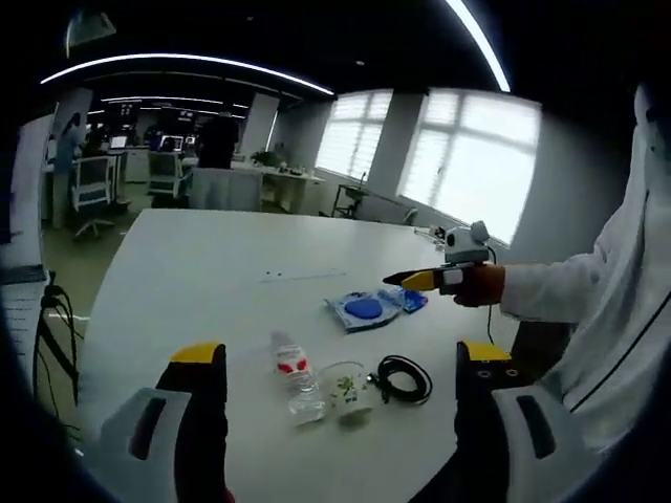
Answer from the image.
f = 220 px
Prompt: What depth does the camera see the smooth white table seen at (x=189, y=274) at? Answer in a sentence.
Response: Looking through the camera, the smooth white table seen at (x=189, y=274) is about 18.4 in away.

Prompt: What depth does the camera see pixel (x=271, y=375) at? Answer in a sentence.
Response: Looking through the camera, pixel (x=271, y=375) is about 12.1 in away.

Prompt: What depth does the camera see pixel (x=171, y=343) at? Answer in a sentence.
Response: Looking through the camera, pixel (x=171, y=343) is about 10.9 in away.

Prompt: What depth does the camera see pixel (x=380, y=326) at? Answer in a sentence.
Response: Looking through the camera, pixel (x=380, y=326) is about 20.2 in away.

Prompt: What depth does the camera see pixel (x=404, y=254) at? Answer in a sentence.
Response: Looking through the camera, pixel (x=404, y=254) is about 43.3 in away.

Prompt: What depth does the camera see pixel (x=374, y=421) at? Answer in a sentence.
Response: Looking through the camera, pixel (x=374, y=421) is about 10.6 in away.

